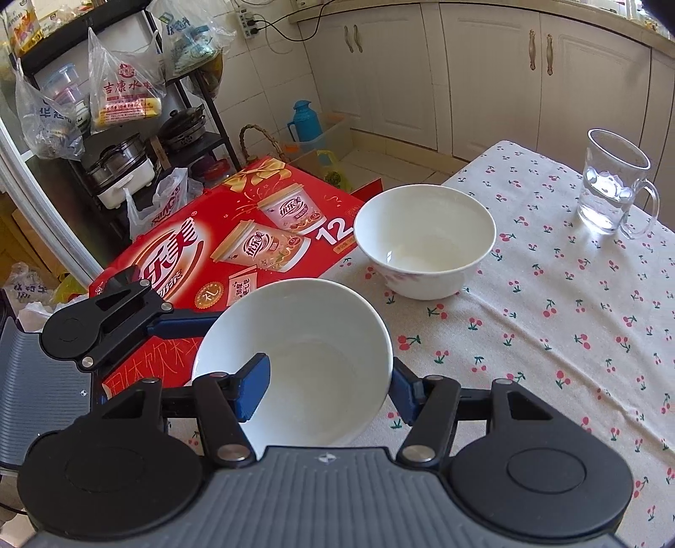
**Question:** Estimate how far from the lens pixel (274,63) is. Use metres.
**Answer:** roughly 1.292 metres

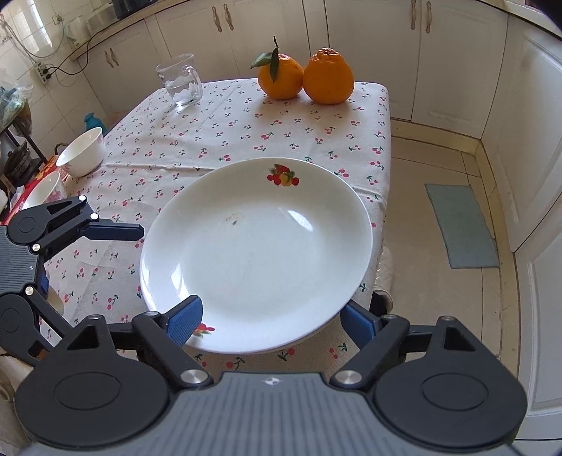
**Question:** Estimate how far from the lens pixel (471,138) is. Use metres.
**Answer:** roughly 0.905 metres

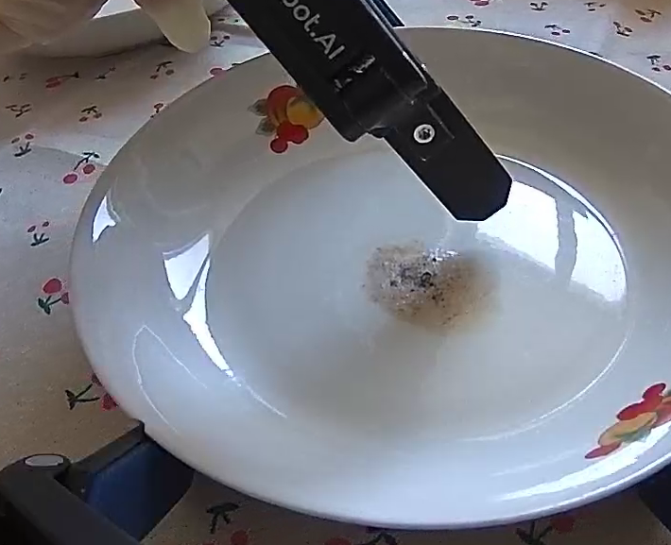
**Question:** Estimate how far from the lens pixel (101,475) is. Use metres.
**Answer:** roughly 0.102 metres

